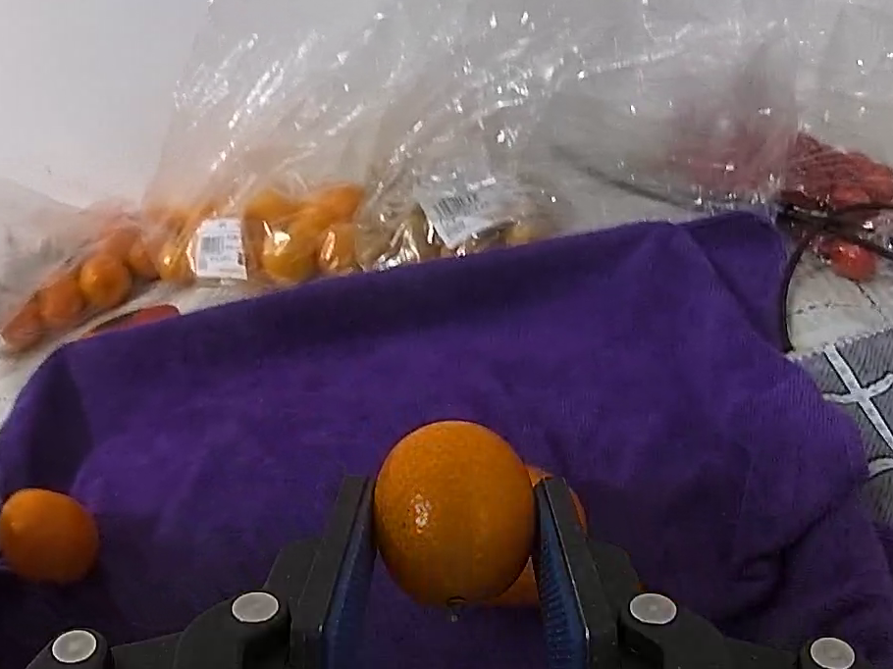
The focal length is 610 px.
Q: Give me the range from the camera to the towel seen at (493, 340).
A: 25.9 centimeters.
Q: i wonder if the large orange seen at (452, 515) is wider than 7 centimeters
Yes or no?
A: No.
